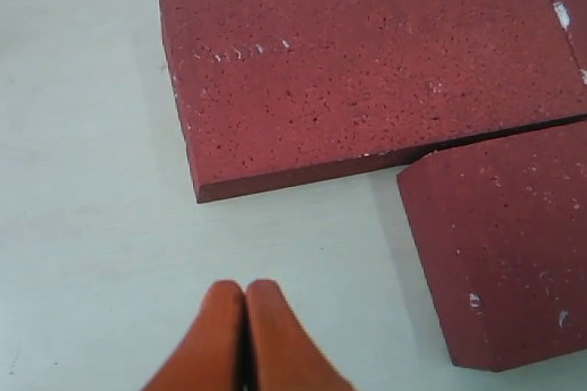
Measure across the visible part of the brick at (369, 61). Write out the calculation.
True size ≈ 23.5 cm
Endpoints: (176, 98), (559, 25)
Apparent size = √((559 − 176)² + (98 − 25)²) = 390 px
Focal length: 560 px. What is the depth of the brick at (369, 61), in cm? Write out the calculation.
Depth = focal length × true size ÷ apparent size = 560 × 23.5 ÷ 390 = 33.7 cm
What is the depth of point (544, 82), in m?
0.33
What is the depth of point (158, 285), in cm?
32.8
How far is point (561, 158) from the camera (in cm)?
31.7
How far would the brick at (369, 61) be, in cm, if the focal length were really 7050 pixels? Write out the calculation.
Depth = focal length × true size ÷ apparent size = 7050 × 23.5 ÷ 390 = 424.8 cm
